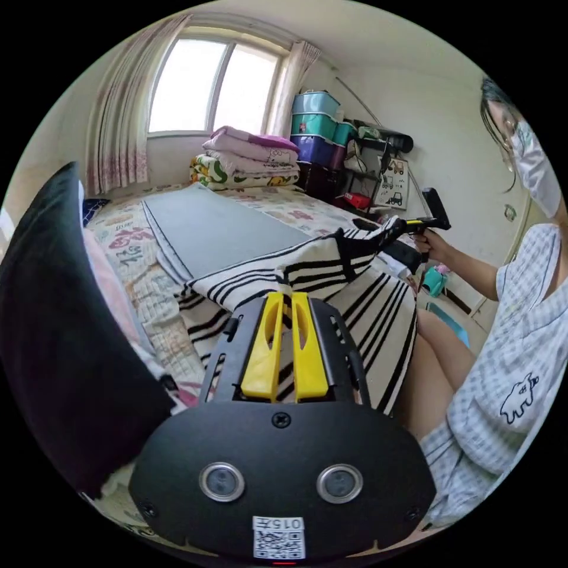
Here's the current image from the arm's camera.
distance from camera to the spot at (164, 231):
48.5 centimeters
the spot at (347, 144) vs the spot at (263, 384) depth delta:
151.0 centimeters
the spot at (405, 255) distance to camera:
63.5 centimeters
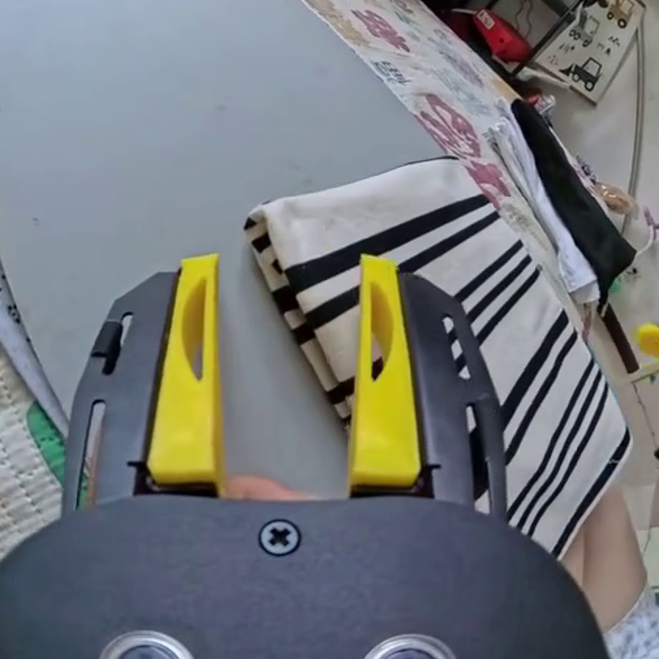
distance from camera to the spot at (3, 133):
13.9 centimeters
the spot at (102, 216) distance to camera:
16.7 centimeters
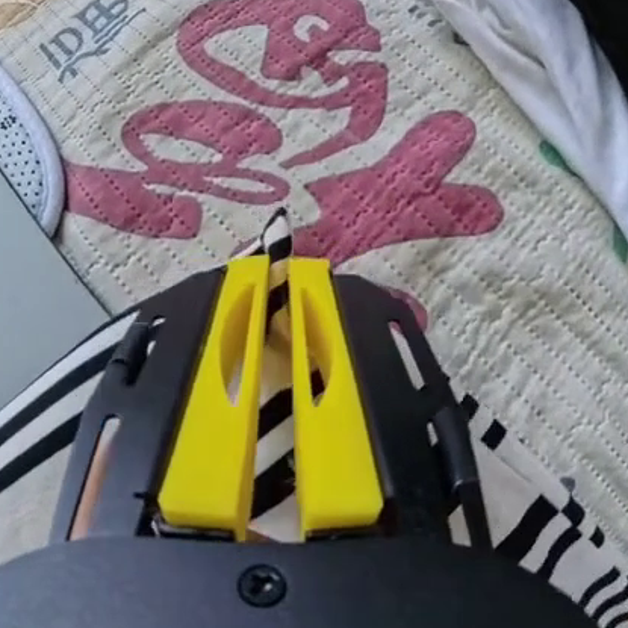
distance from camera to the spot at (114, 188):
21.0 centimeters
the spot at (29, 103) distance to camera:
21.2 centimeters
